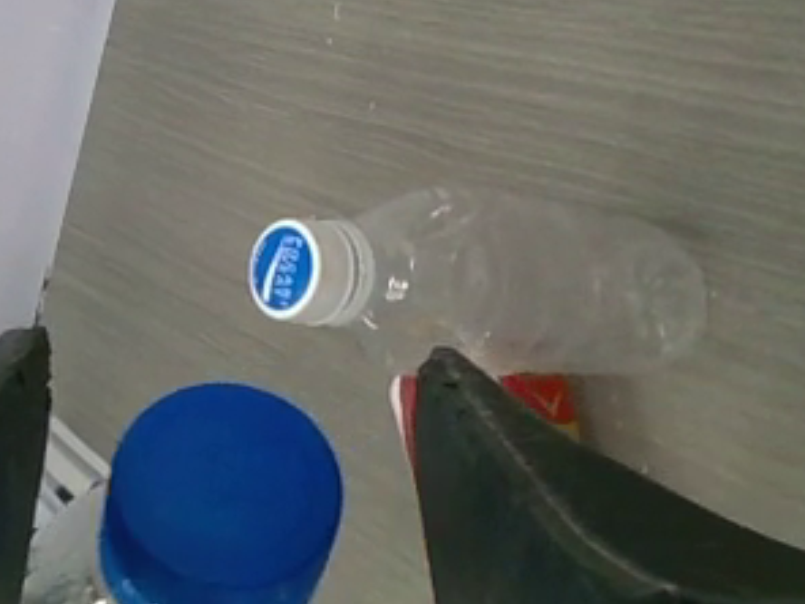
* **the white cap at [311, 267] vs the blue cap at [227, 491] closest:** The blue cap.
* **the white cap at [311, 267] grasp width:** 3.6 cm.
